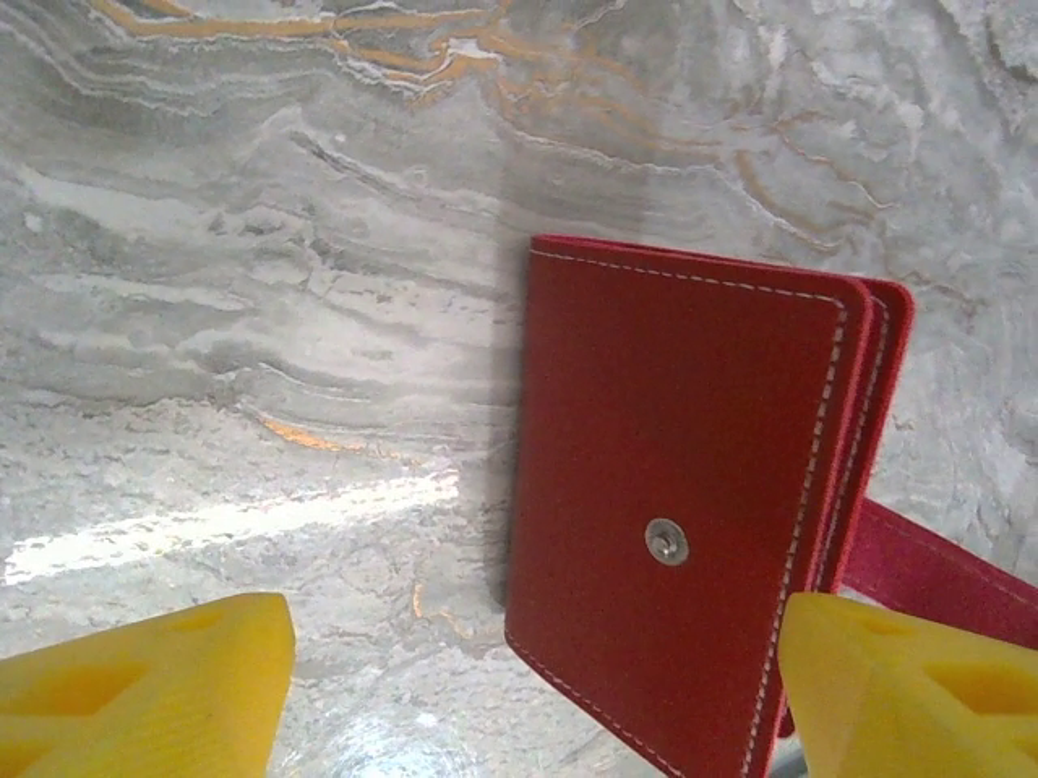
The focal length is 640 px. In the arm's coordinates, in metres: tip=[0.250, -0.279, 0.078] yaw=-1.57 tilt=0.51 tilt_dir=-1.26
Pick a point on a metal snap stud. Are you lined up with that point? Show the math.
Metal snap stud: at (667, 542)
Where the gripper would land: (402, 468)
Offset right in the image ~ 0.039 m
Offset up in the image ~ -0.005 m
Image right, in the arm's axes = (cos(yaw), sin(yaw)) = (cos(-1.57), sin(-1.57)) = (0.001, -1.000)
Image up, in the arm's axes = (-sin(yaw), cos(yaw)) = (1.000, 0.001)
Move = offset right * image right + offset up * image up = 0.039 * (0.001, -1.000) + (-0.005) * (1.000, 0.001) = (-0.005, -0.039) m
Target = tip + move = (0.250, -0.279) + (-0.005, -0.039) = (0.245, -0.318) m
Length of the move = sqrt((-0.005)**2 + (-0.039)**2) = 0.039 m
Lined up (within 0.02 m)? 0.039 >= 0.02, so no
